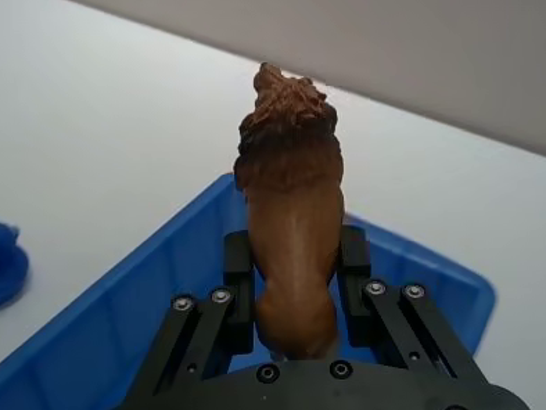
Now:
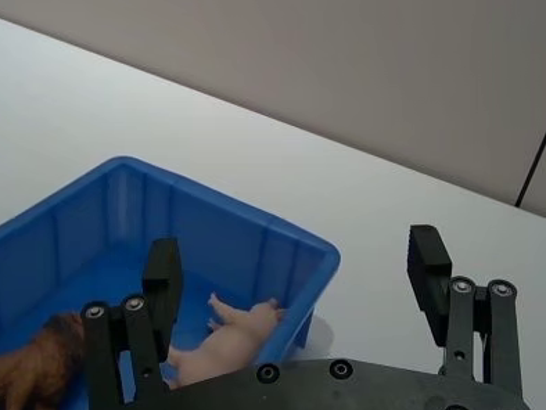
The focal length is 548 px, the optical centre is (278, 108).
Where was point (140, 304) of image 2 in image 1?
on the gripper
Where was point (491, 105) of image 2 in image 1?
out of view
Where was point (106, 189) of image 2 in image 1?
[219, 211]
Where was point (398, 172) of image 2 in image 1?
[530, 163]
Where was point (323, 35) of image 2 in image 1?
[438, 11]
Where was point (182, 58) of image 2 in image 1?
[278, 42]
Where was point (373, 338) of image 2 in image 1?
[529, 376]
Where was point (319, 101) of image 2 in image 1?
[434, 85]
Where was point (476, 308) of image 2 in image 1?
on the gripper
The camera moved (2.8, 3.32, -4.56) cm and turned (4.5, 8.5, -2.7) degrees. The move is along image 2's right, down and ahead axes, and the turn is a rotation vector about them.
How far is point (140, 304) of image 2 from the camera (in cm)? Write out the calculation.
Match in image 1: it moves with the camera, so can't triangulate
Depth ~ 14.8 cm
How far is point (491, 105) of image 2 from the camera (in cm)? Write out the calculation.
Match in image 1: out of view, so can't triangulate
Depth ~ 52.4 cm
